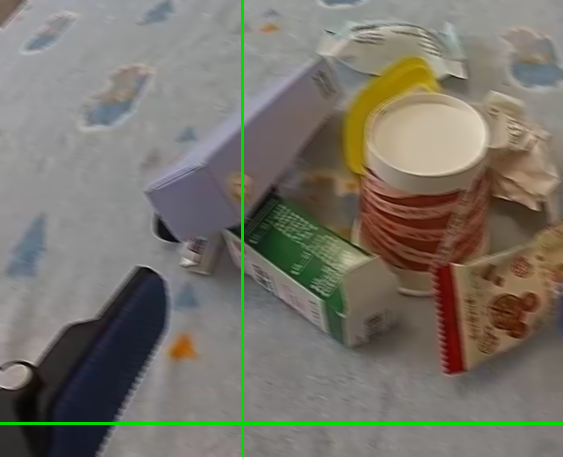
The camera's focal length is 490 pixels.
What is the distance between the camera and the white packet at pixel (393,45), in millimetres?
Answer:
Maybe 325 mm.
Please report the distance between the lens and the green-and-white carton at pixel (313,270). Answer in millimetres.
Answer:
About 213 mm from the camera.
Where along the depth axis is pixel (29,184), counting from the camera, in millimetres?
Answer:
Depth: 341 mm.
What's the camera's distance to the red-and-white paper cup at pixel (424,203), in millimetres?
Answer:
193 mm, roughly.
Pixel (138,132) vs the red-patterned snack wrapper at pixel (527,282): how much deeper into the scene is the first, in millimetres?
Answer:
Close to 160 mm.
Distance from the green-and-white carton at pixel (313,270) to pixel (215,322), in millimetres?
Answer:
68 mm or so.
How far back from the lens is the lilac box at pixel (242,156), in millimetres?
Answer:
Looks like 218 mm.
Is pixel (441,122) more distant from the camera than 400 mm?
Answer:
no
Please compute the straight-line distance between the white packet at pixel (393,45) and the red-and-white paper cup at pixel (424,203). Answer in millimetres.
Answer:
I get 181 mm.
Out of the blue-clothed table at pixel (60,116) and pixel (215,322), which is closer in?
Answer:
Pixel (215,322), by the look of it.
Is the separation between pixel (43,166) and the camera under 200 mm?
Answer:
no
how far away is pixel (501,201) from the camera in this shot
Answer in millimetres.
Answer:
Estimated at 261 mm.
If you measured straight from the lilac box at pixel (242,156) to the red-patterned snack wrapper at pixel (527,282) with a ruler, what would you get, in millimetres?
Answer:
~139 mm
